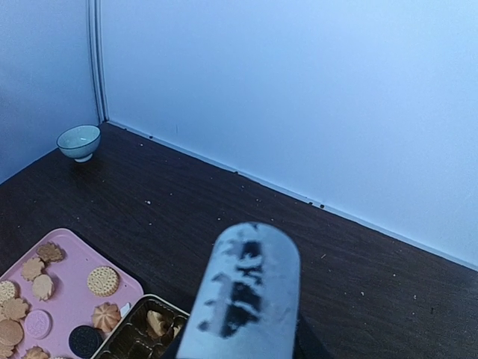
<question>How far past the fingertips, in the pointing direction, is the pink tray at x=70, y=307 (cm)? Leave out the unit.</question>
<answer>10.8</answer>
<question>left/right distance from the fingertips to the pink tray at x=70, y=307
(Unit: cm) Leave out the unit. Use signs: + is right.</question>
<answer>-24.3</answer>
<question>End effector frame, image vertical: up or down toward the pink tray at x=70, y=307?</question>
<answer>down</answer>
